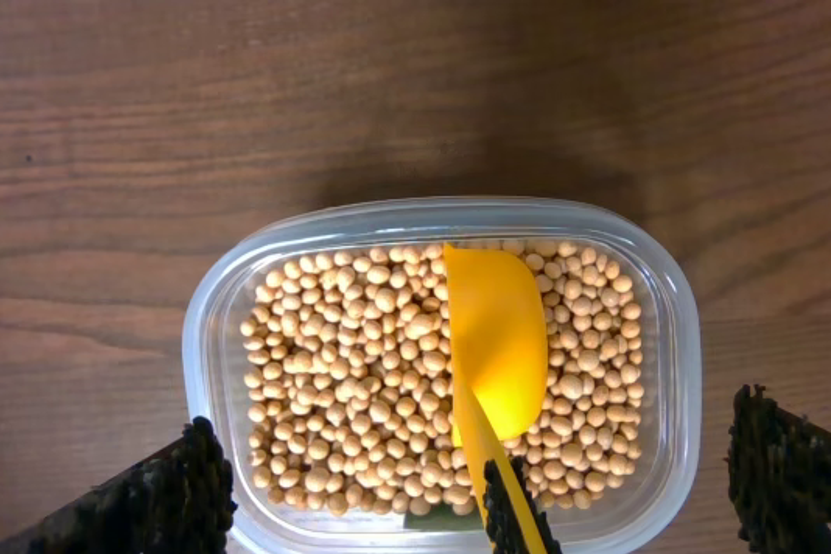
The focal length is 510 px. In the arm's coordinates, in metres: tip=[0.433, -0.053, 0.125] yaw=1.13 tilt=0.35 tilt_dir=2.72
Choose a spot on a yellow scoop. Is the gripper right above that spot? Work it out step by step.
Yellow scoop: at (495, 304)
Spot straight below the gripper: (463, 389)
Error right in the image ≈ 0.009 m
Error up in the image ≈ 0.023 m
Image right, in the arm's axes = (cos(yaw), sin(yaw)) = (cos(1.13), sin(1.13)) = (0.427, 0.904)
Image up, in the arm's axes = (-sin(yaw), cos(yaw)) = (-0.904, 0.427)
Move = error right × image right + error up × image up = 0.009 × (0.427, 0.904) + 0.023 × (-0.904, 0.427) = (-0.017, 0.018) m
Target = tip + move = (0.433, -0.053) + (-0.017, 0.018) = (0.416, -0.035) m
Distance to move = √((-0.017)² + 0.018²) = 0.025 m
Lined up (within 0.02 m)? 0.025 ≥ 0.02, so no
